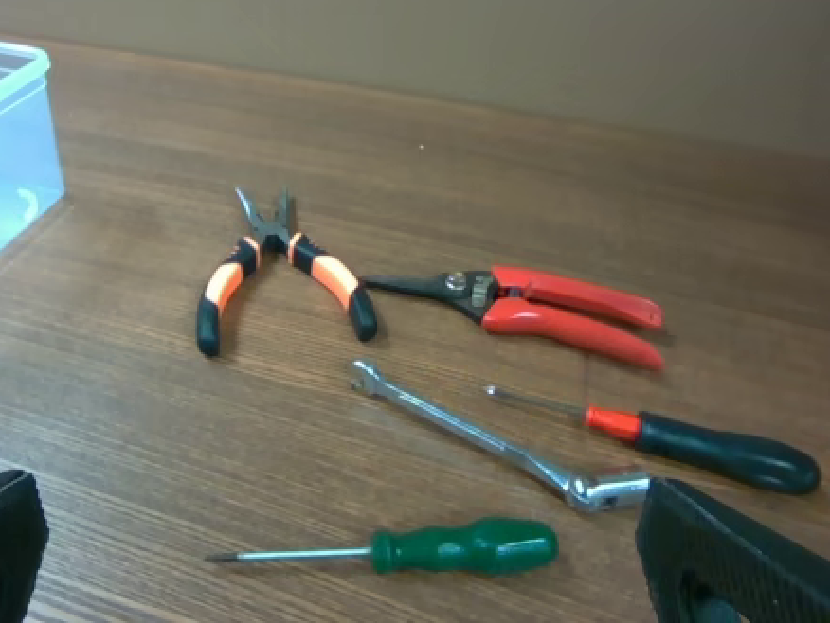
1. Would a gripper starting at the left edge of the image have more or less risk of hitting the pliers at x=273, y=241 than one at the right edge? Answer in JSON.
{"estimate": "more"}
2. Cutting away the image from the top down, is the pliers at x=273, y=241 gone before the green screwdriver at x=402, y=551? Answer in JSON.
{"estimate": "yes"}
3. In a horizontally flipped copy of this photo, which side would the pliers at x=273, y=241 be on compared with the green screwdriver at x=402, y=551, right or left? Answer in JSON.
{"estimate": "right"}
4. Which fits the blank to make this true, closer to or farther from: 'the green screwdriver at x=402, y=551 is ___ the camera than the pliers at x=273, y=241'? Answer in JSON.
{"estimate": "closer to"}
